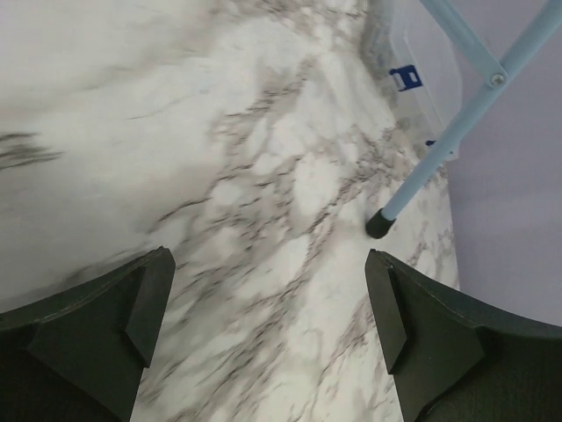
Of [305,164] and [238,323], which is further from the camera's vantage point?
[305,164]

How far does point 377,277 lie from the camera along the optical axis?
0.456 feet

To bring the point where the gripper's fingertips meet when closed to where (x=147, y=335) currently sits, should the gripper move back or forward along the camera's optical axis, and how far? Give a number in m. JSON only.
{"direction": "back", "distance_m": 0.026}

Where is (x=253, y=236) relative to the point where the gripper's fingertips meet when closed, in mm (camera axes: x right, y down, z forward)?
(-11, -6, 52)

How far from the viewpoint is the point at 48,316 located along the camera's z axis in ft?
0.251

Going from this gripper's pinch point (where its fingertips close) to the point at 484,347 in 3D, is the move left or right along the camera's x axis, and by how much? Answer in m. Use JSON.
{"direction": "right", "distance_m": 0.045}

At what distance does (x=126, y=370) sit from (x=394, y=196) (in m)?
0.238

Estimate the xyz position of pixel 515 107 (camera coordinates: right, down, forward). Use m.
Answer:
(0.348, -0.162, 0.513)

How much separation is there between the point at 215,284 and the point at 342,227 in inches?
5.43

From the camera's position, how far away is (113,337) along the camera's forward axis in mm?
99

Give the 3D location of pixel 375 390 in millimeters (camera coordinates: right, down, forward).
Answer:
(85, 164, 319)

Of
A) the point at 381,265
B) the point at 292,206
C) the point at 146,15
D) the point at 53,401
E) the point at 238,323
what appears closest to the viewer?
the point at 53,401

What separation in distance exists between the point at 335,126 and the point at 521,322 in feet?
0.752

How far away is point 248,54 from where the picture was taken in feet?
0.671

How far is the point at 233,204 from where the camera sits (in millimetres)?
190

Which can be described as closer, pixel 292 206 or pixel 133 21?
pixel 133 21

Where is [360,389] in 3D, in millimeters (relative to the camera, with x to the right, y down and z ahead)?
(67, 152, 297)

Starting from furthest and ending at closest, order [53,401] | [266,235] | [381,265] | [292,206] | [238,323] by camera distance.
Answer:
[292,206]
[266,235]
[238,323]
[381,265]
[53,401]

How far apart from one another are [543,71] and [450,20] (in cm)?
40.7

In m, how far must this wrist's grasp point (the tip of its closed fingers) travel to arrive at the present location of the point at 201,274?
0.042

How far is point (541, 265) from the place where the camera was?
1.782 feet

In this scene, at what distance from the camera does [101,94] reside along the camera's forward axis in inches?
5.39

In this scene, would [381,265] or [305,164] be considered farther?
[305,164]

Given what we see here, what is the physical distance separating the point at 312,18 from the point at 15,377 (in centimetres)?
27.8

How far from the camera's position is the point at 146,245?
0.490 feet

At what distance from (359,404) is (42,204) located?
0.285 meters

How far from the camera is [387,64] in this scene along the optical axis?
0.324 m
